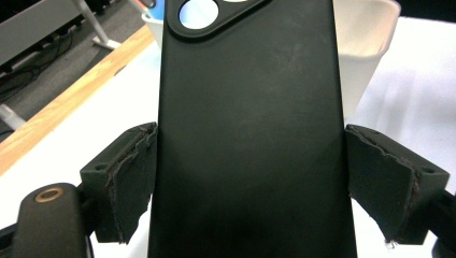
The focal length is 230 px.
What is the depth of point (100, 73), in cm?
43.4
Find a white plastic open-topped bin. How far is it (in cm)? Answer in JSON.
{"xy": [366, 17], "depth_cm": 25.3}
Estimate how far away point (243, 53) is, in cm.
9.2
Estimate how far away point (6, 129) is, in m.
1.328
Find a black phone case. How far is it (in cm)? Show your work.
Location: (252, 199)
Endpoints: (159, 128), (343, 128)
Size in the image = 343 − 159 = 184 px
Actual size ≈ 6.9 cm
Depth = focal length × actual size ÷ size in the image = 230 × 6.9 ÷ 184 = 8.6 cm
